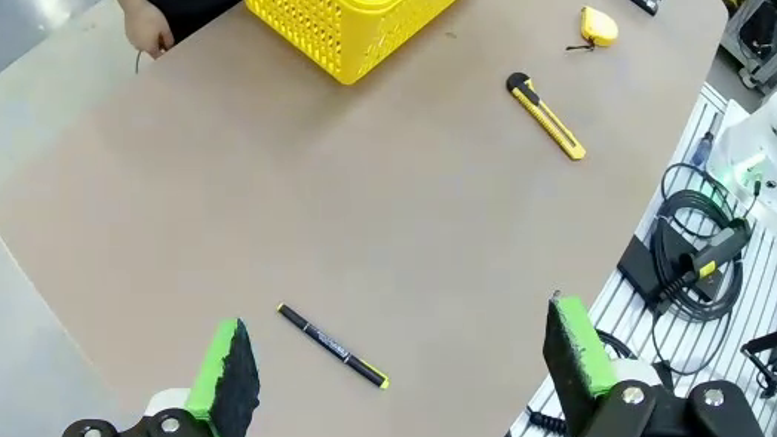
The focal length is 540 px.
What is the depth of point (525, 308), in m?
0.557
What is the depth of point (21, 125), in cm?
151.9
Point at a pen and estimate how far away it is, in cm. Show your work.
Pixel: (332, 347)
Endpoints: (279, 308), (388, 385)
Apparent span = √((388 − 279)² + (385 − 308)²) = 133 px
Physical span ≈ 13.3 cm
Distance from the camera = focal length × physical span / apparent span = 540 × 13.3 / 133 = 54.0 cm
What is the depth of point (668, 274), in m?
0.738
